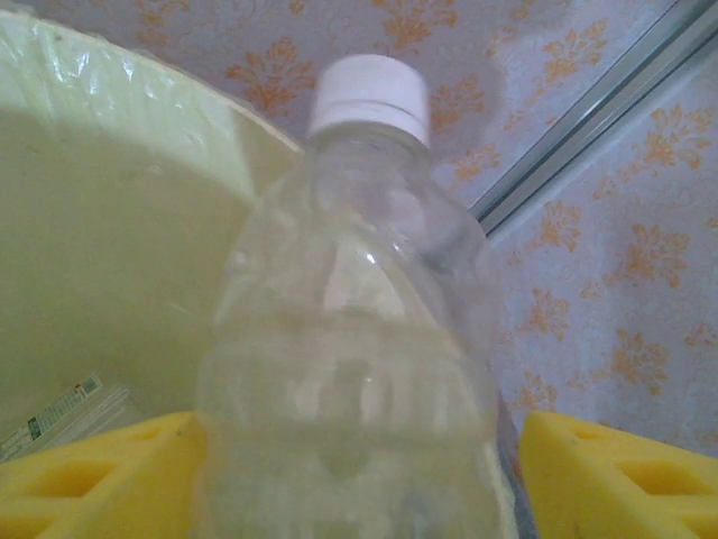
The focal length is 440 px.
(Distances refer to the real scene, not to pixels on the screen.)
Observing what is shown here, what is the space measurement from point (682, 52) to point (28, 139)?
39.8 cm

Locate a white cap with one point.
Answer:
(370,92)

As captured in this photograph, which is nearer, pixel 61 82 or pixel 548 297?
pixel 61 82

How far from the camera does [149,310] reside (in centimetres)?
24.2

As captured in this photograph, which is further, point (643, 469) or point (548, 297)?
point (548, 297)

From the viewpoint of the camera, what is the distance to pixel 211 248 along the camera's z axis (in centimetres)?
19.5

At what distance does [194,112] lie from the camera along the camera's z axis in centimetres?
14.4

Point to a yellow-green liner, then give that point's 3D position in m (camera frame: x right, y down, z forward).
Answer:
(101, 258), at (-0.124, -0.003, 0.205)

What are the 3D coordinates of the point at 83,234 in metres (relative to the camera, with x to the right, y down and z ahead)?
(-0.123, -0.014, 0.190)

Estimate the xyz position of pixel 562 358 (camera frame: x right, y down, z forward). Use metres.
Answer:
(0.201, 0.094, 0.442)

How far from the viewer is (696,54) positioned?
314 millimetres

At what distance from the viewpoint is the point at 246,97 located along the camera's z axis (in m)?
0.280

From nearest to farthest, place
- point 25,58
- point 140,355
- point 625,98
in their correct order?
point 25,58, point 140,355, point 625,98

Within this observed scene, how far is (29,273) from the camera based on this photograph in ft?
0.656

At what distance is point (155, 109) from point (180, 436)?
112mm

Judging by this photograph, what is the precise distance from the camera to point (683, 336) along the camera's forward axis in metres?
0.342

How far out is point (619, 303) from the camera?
0.385 meters

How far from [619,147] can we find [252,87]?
308mm

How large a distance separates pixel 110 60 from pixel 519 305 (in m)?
0.445

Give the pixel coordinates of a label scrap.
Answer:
(54, 419)
